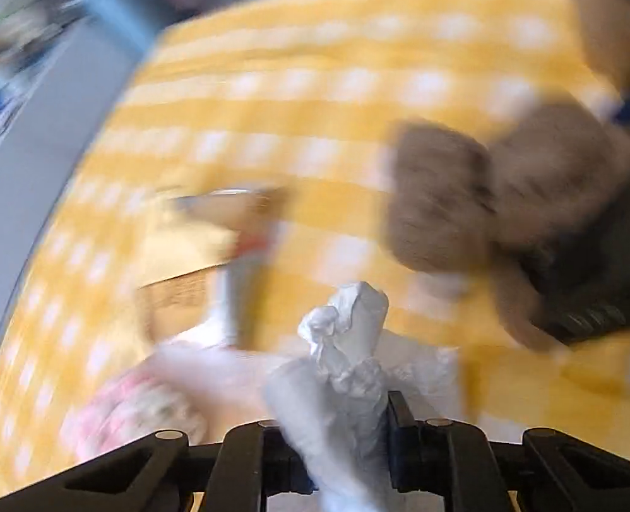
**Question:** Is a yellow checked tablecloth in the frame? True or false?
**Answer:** true

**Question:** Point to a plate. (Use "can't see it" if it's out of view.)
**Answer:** can't see it

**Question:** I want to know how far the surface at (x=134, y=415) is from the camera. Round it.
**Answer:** 20 centimetres from the camera.

